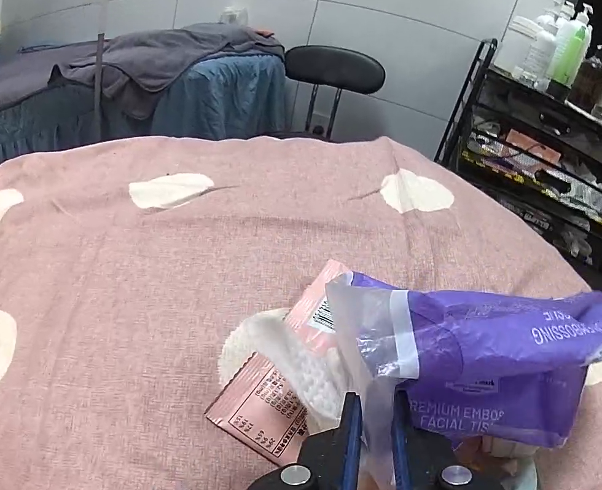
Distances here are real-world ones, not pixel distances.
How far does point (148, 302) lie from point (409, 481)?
6.71 inches

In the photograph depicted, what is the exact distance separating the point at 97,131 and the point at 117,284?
0.681 m

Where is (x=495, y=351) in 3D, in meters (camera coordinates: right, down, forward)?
(0.052, 0.028, 0.089)

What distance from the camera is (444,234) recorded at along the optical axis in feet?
0.841

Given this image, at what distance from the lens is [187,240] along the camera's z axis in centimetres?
23.8

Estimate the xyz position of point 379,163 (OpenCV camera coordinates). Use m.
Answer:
(0.068, -0.074, 0.332)

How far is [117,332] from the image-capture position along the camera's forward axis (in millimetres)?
182

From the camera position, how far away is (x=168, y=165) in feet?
1.053

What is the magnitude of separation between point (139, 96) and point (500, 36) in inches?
39.44

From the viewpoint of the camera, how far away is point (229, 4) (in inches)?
46.55

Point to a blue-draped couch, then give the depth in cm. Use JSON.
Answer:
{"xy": [228, 98], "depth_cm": 85.0}

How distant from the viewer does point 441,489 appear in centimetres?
6.3

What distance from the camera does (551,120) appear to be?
1.963ft

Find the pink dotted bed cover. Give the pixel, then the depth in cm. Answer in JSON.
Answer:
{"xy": [69, 276], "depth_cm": 21.2}

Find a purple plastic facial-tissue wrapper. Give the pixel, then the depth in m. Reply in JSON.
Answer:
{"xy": [498, 350], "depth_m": 0.089}

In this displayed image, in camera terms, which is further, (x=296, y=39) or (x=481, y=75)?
(x=296, y=39)

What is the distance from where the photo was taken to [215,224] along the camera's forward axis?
25.0 cm

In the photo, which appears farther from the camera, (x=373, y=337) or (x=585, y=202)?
(x=585, y=202)

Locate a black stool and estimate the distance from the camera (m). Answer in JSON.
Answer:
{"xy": [333, 71], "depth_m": 1.081}

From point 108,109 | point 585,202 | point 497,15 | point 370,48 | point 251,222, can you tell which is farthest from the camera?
point 370,48

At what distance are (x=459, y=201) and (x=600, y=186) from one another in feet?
1.789
